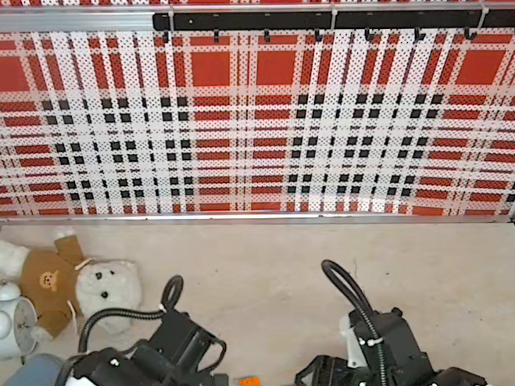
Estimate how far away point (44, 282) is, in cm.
102.8
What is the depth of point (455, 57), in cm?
99.6
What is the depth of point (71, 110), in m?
1.071
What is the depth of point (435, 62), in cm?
100.5
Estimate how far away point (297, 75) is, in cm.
102.9
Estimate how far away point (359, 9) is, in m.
0.902
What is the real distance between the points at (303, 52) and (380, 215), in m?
0.449
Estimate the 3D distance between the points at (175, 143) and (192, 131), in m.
0.046
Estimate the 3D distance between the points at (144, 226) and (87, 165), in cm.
18.8
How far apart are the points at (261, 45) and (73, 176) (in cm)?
48.2
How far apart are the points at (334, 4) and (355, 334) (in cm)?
54.2
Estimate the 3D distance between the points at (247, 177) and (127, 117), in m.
0.285
